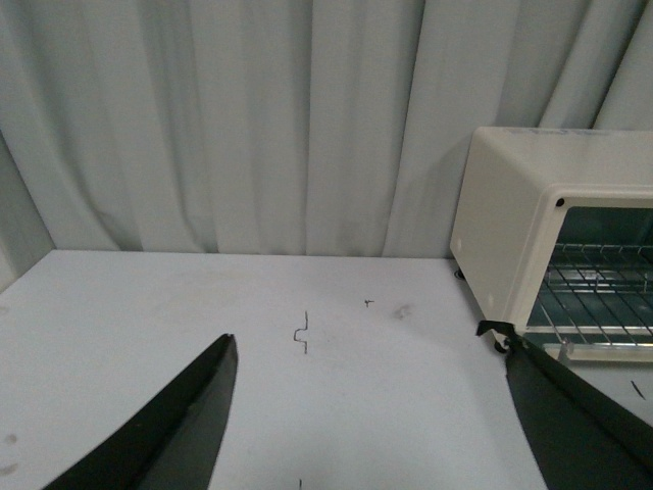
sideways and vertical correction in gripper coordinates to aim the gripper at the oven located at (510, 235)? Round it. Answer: Right by 17 cm / down by 11 cm
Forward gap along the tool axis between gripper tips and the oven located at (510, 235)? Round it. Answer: 27 cm
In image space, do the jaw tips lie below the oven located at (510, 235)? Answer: Yes
